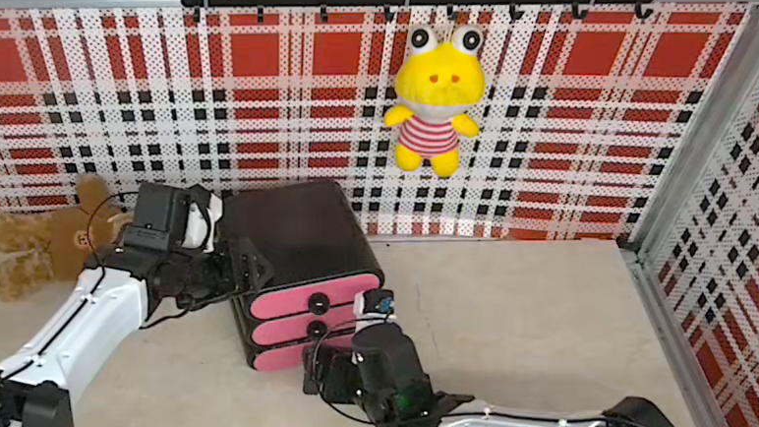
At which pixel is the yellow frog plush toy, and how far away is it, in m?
(437, 78), 0.937 m
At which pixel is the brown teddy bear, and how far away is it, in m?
(37, 250), 1.148 m
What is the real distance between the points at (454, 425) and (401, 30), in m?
0.576
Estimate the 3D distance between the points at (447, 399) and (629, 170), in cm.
66.2
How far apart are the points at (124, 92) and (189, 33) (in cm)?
14.3
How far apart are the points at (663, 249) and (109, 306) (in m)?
1.015
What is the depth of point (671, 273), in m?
1.217
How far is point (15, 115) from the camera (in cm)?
109.1
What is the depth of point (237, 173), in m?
1.199
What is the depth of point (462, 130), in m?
1.007
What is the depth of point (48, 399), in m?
0.544
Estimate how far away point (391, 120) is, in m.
1.028
